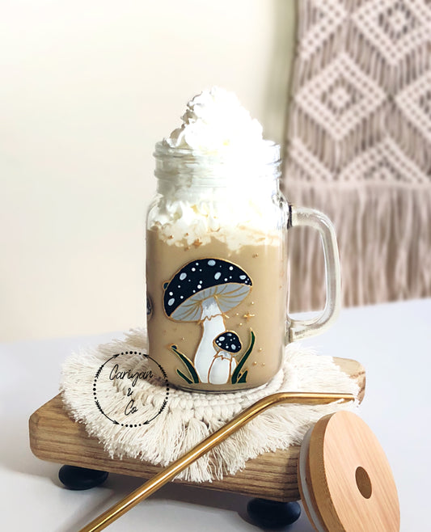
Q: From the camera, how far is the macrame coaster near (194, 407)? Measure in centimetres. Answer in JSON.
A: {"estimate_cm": 53.5}
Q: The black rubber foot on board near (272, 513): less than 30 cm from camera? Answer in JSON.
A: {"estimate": false}
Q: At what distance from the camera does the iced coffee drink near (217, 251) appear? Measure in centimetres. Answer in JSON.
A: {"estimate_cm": 53.3}
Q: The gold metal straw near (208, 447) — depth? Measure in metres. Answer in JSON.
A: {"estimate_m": 0.498}
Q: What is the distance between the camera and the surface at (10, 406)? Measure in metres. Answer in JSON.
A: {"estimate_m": 0.630}
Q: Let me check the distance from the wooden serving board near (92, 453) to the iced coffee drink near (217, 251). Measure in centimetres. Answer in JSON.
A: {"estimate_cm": 12.4}
